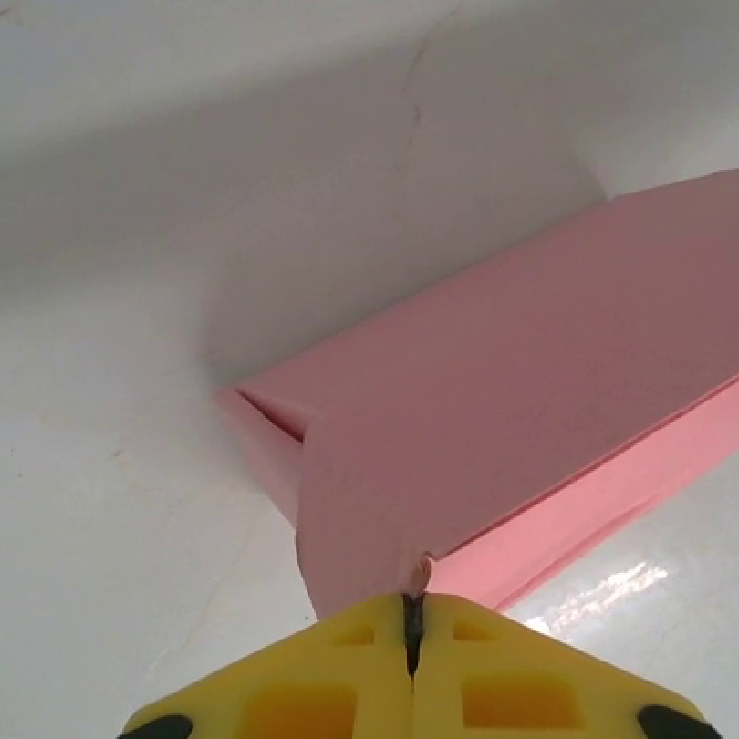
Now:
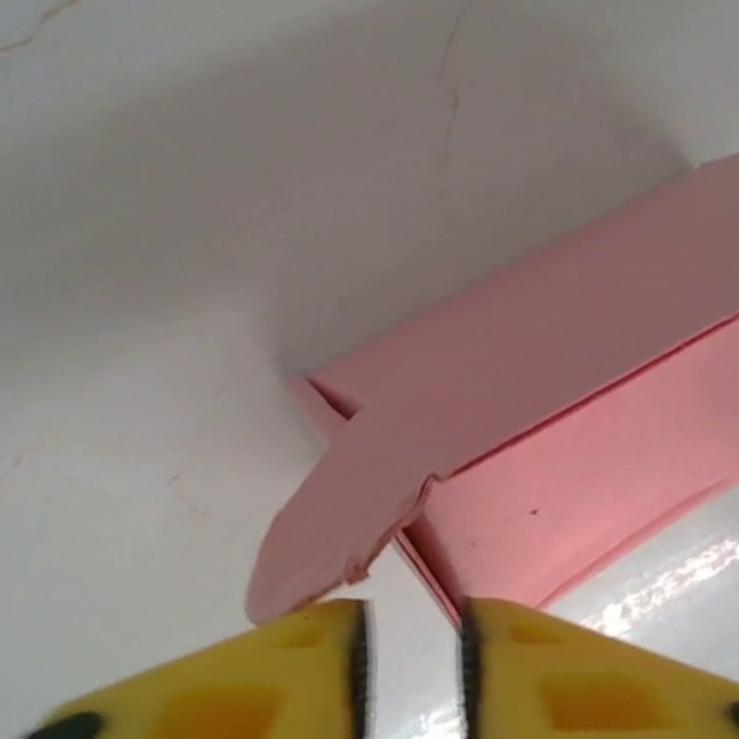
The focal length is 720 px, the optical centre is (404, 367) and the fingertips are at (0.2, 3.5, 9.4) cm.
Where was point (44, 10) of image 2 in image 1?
out of view
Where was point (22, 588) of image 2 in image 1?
out of view
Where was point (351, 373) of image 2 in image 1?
[290, 387]
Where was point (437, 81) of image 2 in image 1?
[400, 95]
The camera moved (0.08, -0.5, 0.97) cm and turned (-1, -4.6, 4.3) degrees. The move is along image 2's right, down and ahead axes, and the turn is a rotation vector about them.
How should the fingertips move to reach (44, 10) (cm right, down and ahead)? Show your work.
In image 1: out of view, so can't triangulate
Estimated depth ≈ 20.2 cm
Right of the camera ≈ -10.2 cm
Down from the camera ≈ -10.2 cm
From the fingertips = (right, down, depth) − fingertips = (-10.2, -10.2, 20.2) − (0.2, 3.5, 9.4) = (-10.4, -13.7, 10.8) cm
Between the fingers? no
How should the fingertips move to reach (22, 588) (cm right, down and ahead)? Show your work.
In image 1: out of view, so can't triangulate
Estimated depth ≈ 19.6 cm
Right of the camera = (x − centre x) × depth / focal length = (22 − 404) × 19.6 / 720 = -10.4 cm
Down from the camera = (y − centre y) × depth / focal length = (588 − 367) × 19.6 / 720 = 6.0 cm
From the fingertips = (right, down, depth) − fingertips = (-10.4, 6.0, 19.6) − (0.2, 3.5, 9.4) = (-10.6, 2.5, 10.2) cm
Between the fingers? no
